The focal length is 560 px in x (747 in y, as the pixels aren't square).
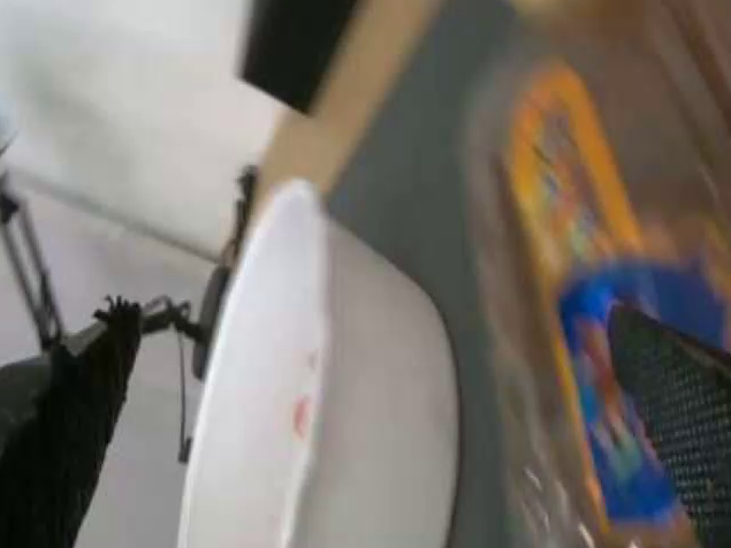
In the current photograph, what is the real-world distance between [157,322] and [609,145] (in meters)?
0.77

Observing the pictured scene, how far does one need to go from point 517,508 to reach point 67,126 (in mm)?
883

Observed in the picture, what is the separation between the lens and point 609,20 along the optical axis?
0.26 meters

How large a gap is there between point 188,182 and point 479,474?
802mm

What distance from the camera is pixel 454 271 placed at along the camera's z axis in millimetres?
327

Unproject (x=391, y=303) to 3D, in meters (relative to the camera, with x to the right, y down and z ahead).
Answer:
(0.013, 0.012, 0.294)

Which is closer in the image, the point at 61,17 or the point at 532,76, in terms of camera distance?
the point at 532,76

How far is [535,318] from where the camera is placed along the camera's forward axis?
25.4 cm

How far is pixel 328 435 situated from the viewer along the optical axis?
23.3 cm

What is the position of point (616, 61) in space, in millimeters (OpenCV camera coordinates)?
(107, -68, 250)

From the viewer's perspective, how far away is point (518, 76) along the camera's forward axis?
0.31 metres

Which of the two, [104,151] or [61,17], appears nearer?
[61,17]

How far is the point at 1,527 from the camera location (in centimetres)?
7.2

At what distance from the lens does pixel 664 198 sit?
0.699ft

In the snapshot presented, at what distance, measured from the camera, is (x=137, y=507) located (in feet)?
3.23

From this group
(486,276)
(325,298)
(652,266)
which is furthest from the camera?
(486,276)

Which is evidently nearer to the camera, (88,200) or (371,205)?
(371,205)

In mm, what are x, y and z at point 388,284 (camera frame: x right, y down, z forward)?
(12, 4, 302)

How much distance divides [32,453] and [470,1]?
0.37m

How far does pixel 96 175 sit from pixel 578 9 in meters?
0.89

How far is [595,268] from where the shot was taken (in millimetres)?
228

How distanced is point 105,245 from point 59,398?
1017mm

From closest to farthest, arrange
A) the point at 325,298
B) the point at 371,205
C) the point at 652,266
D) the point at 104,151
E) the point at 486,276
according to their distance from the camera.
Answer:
the point at 652,266 → the point at 325,298 → the point at 486,276 → the point at 371,205 → the point at 104,151
